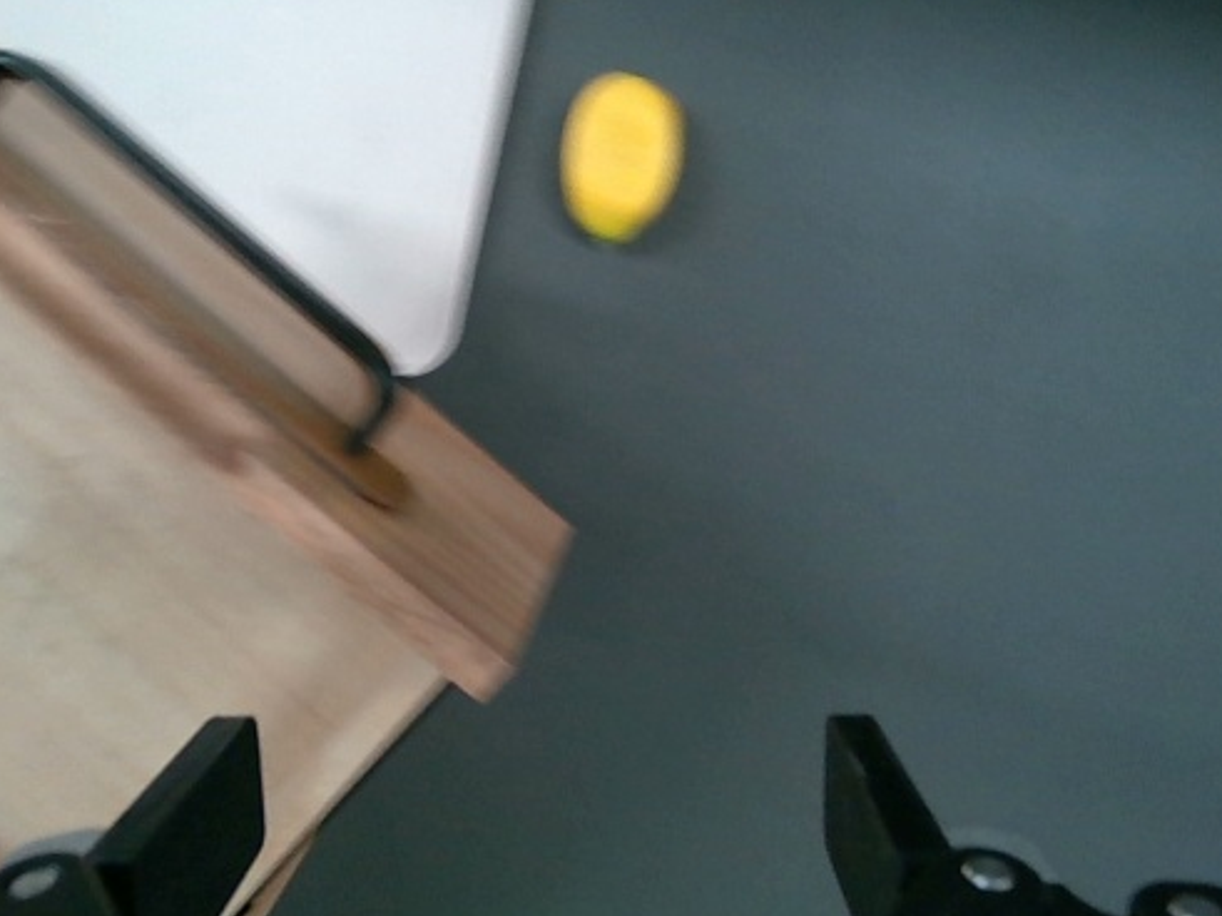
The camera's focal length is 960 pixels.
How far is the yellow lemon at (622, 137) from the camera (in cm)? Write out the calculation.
True size ≈ 8.6 cm
Edges: (622, 73), (622, 242)
Size in the image = 242 - 73 = 169 px
Distance = focal length × true size / size in the image = 960 × 8.6 / 169 = 48.9 cm
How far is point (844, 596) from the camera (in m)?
0.57
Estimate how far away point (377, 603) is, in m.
0.25
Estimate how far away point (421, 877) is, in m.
0.63
